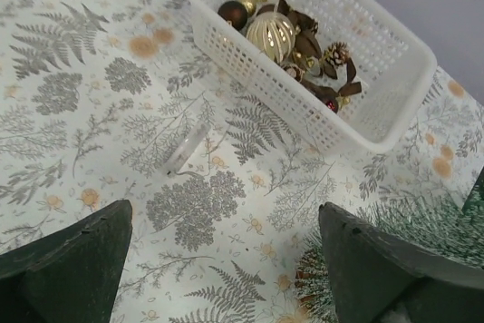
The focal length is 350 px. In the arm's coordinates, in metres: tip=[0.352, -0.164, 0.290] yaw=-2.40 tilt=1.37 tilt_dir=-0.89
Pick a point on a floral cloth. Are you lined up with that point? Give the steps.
Floral cloth: pixel (74, 80)
Where the gripper would land if lowered vertically: (150, 297)
Offset right in the image ≈ -0.127 m
Offset up in the image ≈ 0.258 m
Image right, in the arm's axes = (cos(yaw), sin(yaw)) = (cos(-2.40), sin(-2.40)) = (-0.737, -0.675)
Image up, in the arm's axes = (-sin(yaw), cos(yaw)) = (0.675, -0.737)
Move = offset right · image right + offset up · image up = -0.127 · (-0.737, -0.675) + 0.258 · (0.675, -0.737) = (0.268, -0.104) m
New position = tip + move = (0.352, -0.164) + (0.268, -0.104) = (0.620, -0.268) m
Distance to move = √(0.268² + (-0.104)²) = 0.287 m
Lined up (within 0.02 m)? 0.287 ≥ 0.02, so no
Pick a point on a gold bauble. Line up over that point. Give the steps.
Gold bauble: pixel (272, 32)
Where the gripper would land if lowered vertically: (150, 297)
Offset right in the image ≈ 0.123 m
Offset up in the image ≈ 0.351 m
Image right, in the arm's axes = (cos(yaw), sin(yaw)) = (cos(-2.40), sin(-2.40)) = (-0.737, -0.675)
Image up, in the arm's axes = (-sin(yaw), cos(yaw)) = (0.675, -0.737)
Move = offset right · image right + offset up · image up = 0.123 · (-0.737, -0.675) + 0.351 · (0.675, -0.737) = (0.146, -0.342) m
New position = tip + move = (0.352, -0.164) + (0.146, -0.342) = (0.498, -0.506) m
Distance to move = √(0.146² + (-0.342)²) = 0.372 m
Lined up before moving (within 0.02 m)? 0.372 ≥ 0.02, so no
